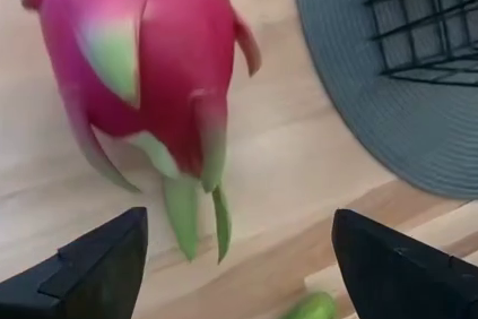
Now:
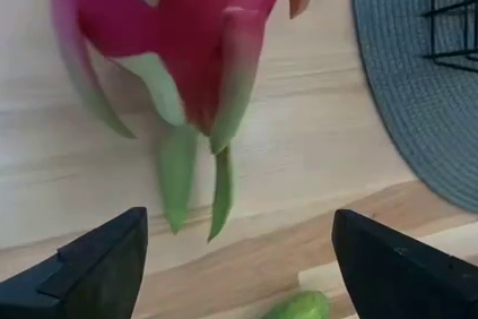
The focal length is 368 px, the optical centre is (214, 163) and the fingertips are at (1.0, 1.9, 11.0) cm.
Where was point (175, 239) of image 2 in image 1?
[191, 266]
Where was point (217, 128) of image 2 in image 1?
[205, 174]
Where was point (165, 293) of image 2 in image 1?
[190, 313]
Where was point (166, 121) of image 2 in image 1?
[166, 176]
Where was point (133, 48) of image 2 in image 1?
[131, 129]
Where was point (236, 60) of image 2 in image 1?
[208, 127]
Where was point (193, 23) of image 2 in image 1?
[169, 107]
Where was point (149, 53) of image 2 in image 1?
[143, 131]
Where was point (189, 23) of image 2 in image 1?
[166, 107]
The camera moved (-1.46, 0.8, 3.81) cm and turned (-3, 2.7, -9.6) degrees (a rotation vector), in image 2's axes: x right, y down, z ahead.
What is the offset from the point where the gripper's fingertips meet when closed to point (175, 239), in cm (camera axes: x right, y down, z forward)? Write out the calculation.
Match in image 1: (191, 266)
Lens distortion: small
Corrected for the turn = (191, 266) rotated by (3, -2.7, 9.6) degrees = (159, 239)
Shift in x = 159 - 175 = -16 px
Pixels from centre = 159 - 214 = -55 px
Depth = (focal length * move right - pixels from centre * move ahead) / shift = (368 * (-1.46) - (-55) * 3.81) / (-16) = (-537.28 - (-209.55)) / (-16) = -327.73 / (-16) = 20.5 cm
Right of the camera = (x - centre x) * depth / focal length = (175 - 214) * 20.5 / 368 = -2.2 cm
Down from the camera = (y - centre y) * depth / focal length = (239 - 163) * 20.5 / 368 = 4.2 cm
Offset = (right, down, depth) - fingertips = (-2.2, 4.2, 20.5) - (1.0, 1.9, 11.0) = (-3.2, 2.3, 9.5) cm
Between the fingers? no
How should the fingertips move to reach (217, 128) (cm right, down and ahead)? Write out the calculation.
Match in image 1: (205, 174)
Lens distortion: small
Corrected for the turn = (205, 174) rotated by (3, -2.7, 9.6) degrees = (188, 152)
Shift in x = 188 - 217 = -29 px
Pixels from centre = 188 - 214 = -26 px
Depth = (focal length * move right - pixels from centre * move ahead) / shift = (368 * (-1.46) - (-26) * 3.81) / (-29) = (-537.28 - (-99.06)) / (-29) = -438.22 / (-29) = 15.1 cm
Right of the camera = (x - centre x) * depth / focal length = (217 - 214) * 15.1 / 368 = 0.1 cm
Down from the camera = (y - centre y) * depth / focal length = (128 - 163) * 15.1 / 368 = -1.4 cm
Offset = (right, down, depth) - fingertips = (0.1, -1.4, 15.1) - (1.0, 1.9, 11.0) = (-0.9, -3.3, 4.1) cm
Between the fingers? no
